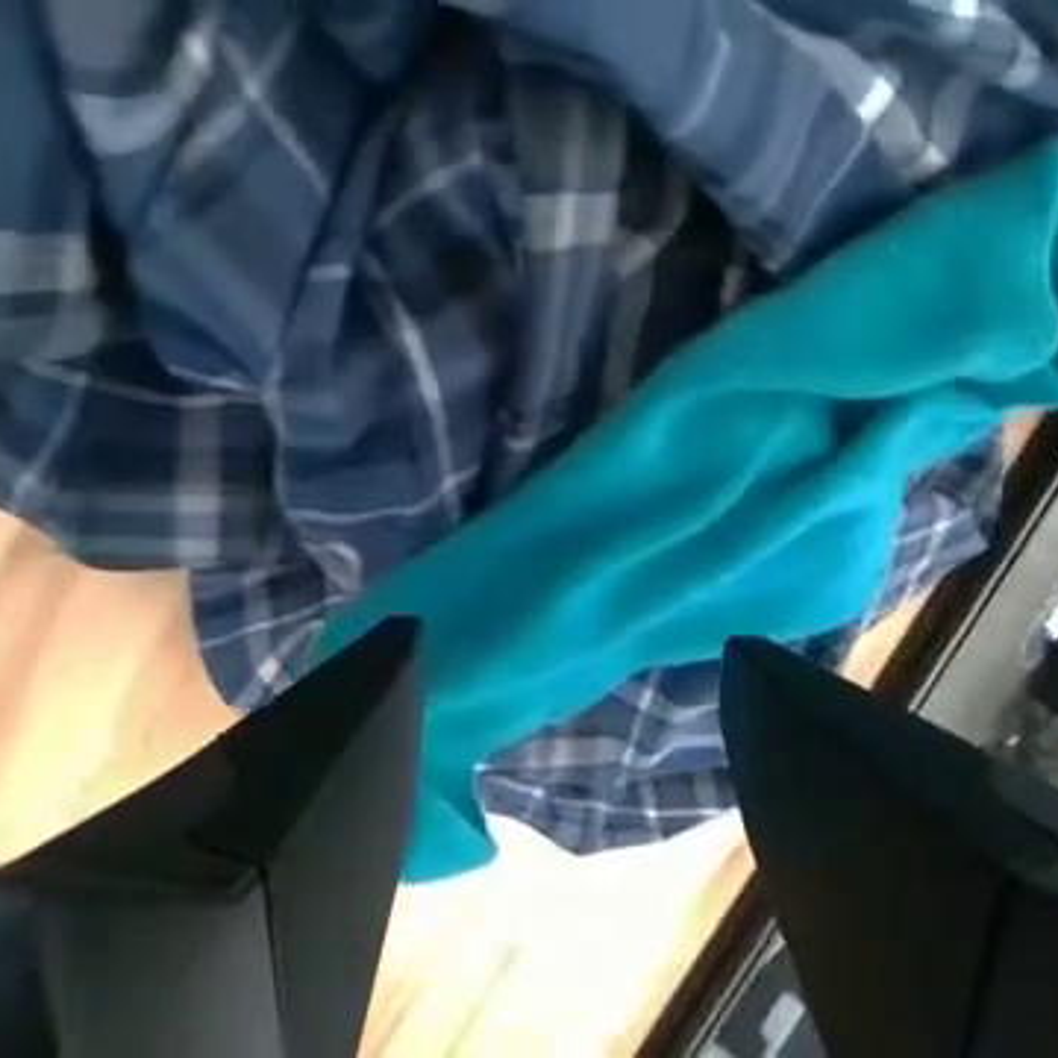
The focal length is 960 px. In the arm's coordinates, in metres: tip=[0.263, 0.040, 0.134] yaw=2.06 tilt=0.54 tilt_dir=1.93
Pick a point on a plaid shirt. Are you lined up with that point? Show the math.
Plaid shirt: pixel (207, 268)
Where the gripper would land: (197, 381)
Gap right in the image ≈ -0.029 m
Gap up in the image ≈ 0.045 m
Image right, in the arm's axes = (cos(yaw), sin(yaw)) = (cos(2.06), sin(2.06)) = (-0.470, 0.883)
Image up, in the arm's axes = (-sin(yaw), cos(yaw)) = (-0.883, -0.470)
Move = gap right · image right + gap up · image up = -0.029 · (-0.470, 0.883) + 0.045 · (-0.883, -0.470) = (-0.026, -0.047) m
Goal = tip + move = (0.263, 0.040) + (-0.026, -0.047) = (0.237, -0.007) m
Distance to move = √((-0.026)² + (-0.047)²) = 0.054 m
Lined up (within 0.02 m)? 0.054 ≥ 0.02, so no
